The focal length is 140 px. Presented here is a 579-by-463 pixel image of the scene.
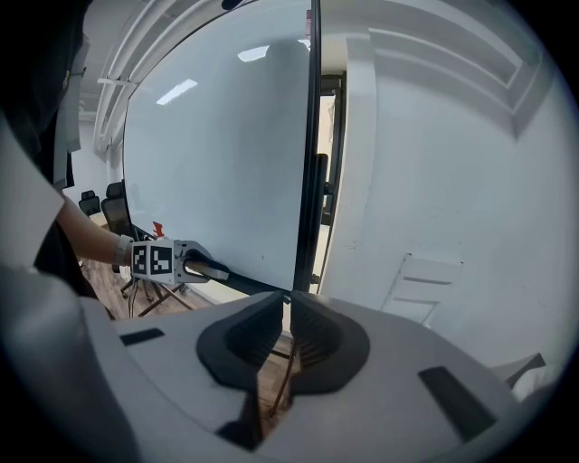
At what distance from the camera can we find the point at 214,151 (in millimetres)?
275

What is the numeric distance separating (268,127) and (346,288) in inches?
27.90

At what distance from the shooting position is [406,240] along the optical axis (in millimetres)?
468

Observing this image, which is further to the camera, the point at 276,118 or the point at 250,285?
the point at 250,285

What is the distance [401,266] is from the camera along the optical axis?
49.9 centimetres

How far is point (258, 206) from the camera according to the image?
28.4 centimetres

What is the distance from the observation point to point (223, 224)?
33.1cm

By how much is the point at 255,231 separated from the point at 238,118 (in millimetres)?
254

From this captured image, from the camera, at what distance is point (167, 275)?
0.678 ft

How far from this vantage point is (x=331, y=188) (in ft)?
0.742

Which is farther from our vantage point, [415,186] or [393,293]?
[393,293]

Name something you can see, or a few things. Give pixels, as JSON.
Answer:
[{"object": "wall", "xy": [434, 137]}]

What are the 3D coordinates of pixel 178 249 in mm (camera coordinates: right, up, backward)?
(-240, -49, -246)

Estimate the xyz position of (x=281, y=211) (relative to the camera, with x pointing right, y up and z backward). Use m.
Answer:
(-0.016, 0.031, -0.272)

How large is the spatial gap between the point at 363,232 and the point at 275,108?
0.510 meters

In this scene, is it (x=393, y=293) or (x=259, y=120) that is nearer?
(x=259, y=120)

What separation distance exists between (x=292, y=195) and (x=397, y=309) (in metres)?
0.825

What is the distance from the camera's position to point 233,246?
1.123 feet
